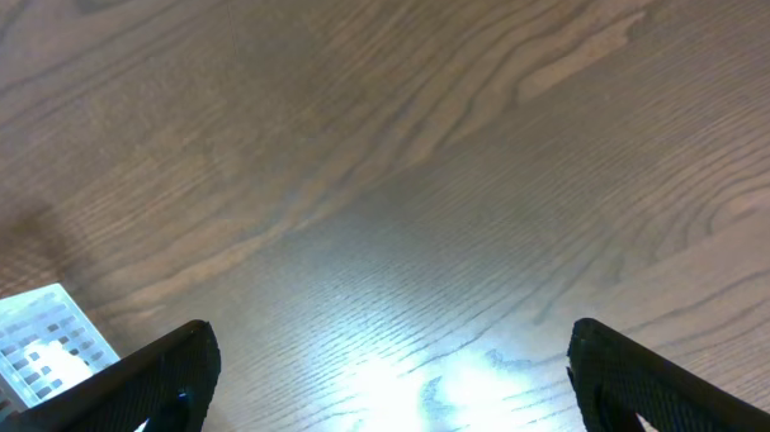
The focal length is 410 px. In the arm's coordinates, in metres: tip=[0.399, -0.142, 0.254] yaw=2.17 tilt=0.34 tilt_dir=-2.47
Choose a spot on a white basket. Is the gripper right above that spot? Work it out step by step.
White basket: at (47, 349)
Spot straight below the gripper: (395, 216)
Offset right in the picture ~ -0.278 m
Offset up in the picture ~ -0.104 m
Picture right, in the arm's axes = (cos(yaw), sin(yaw)) = (cos(2.17), sin(2.17)) = (-0.564, 0.826)
Picture up, in the arm's axes = (-sin(yaw), cos(yaw)) = (-0.826, -0.564)
Move = offset right * picture right + offset up * picture up = -0.278 * (-0.564, 0.826) + (-0.104) * (-0.826, -0.564) = (0.243, -0.171) m
New position = tip + move = (0.399, -0.142) + (0.243, -0.171) = (0.642, -0.313) m
Distance to move = sqrt(0.243**2 + (-0.171)**2) = 0.297 m
Lined up (within 0.02 m)? 0.297 >= 0.02, so no
